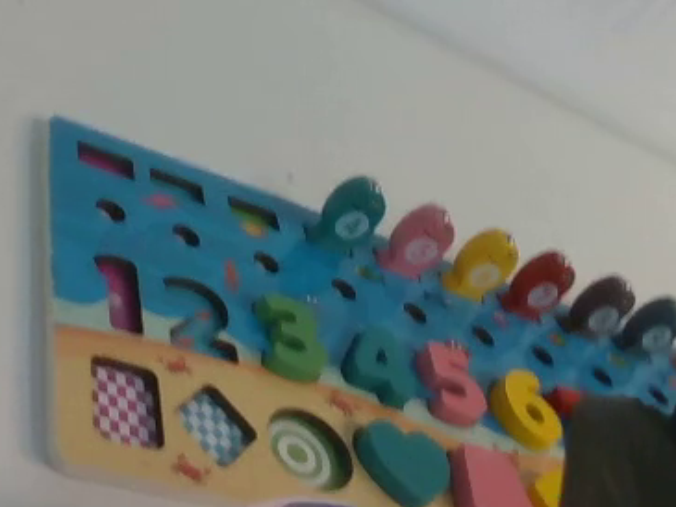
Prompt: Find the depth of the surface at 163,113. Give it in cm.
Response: 51.3 cm

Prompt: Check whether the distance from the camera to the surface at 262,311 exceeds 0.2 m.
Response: yes

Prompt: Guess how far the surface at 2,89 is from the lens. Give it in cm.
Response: 45.1 cm

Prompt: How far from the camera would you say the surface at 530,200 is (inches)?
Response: 27.3 in

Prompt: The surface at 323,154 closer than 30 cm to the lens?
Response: no

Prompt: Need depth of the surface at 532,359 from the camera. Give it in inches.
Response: 20.8 in

